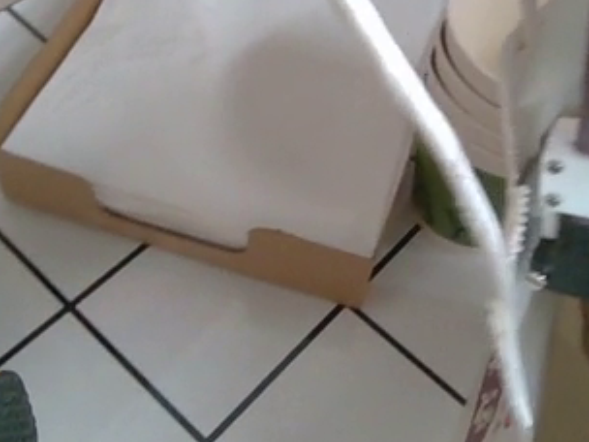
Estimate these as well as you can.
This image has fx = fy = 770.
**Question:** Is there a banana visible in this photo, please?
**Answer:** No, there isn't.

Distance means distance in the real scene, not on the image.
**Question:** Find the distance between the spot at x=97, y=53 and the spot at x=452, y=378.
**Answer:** Best guess: 0.264 metres.

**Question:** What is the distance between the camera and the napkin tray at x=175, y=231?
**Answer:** That's 0.407 metres.

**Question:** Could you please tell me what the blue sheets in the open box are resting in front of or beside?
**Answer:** The sheets are white, not blue; they're beside stacked cup-like containers.

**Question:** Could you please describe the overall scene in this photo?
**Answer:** An open cardboard box holding white sheets rests on a white tiled surface with dark grout lines. Beside it is a stack of pale, cup-like containers with green near the bottom, and a long white strip or cord crosses the view. Part of a mechanical device with metal and dark parts is visible at the right edge.

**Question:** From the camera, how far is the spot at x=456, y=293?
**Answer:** Around 0.422 metres.

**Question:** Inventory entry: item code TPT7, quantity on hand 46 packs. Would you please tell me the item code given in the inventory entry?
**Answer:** TPT7

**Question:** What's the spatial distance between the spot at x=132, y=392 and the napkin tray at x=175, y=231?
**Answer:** roughly 0.080 metres

